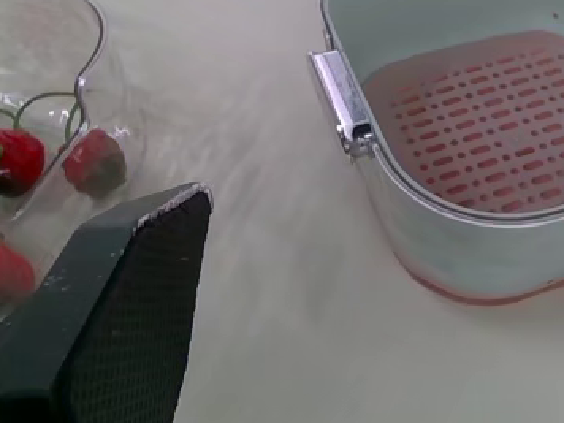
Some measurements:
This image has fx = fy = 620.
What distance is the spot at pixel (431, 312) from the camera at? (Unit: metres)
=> 0.236 metres
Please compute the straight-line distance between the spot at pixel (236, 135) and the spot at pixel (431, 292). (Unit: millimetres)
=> 120 millimetres
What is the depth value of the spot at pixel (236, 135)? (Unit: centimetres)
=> 30.1 centimetres
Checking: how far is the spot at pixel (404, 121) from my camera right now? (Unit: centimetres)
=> 28.1 centimetres
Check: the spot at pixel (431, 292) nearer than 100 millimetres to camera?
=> No
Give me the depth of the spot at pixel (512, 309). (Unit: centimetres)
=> 22.9 centimetres
